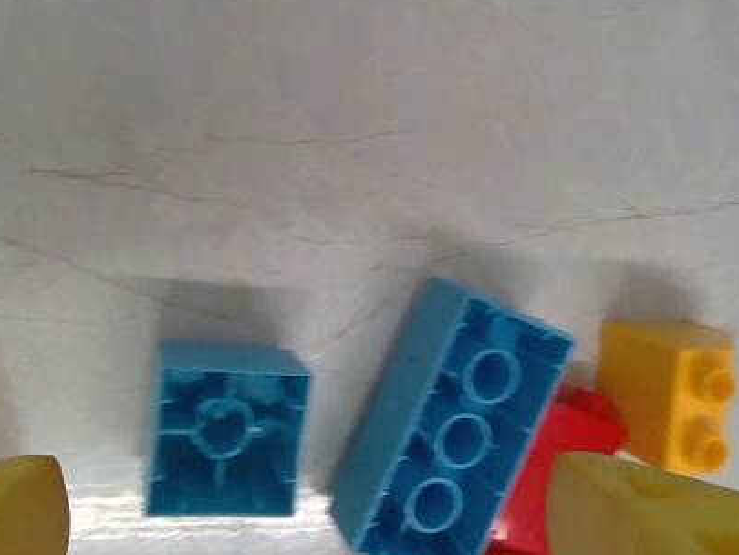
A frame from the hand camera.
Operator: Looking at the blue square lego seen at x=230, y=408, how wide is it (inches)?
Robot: About 1.2 in across.
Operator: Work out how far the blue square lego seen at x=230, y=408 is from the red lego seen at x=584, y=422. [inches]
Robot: approx 3.5 in
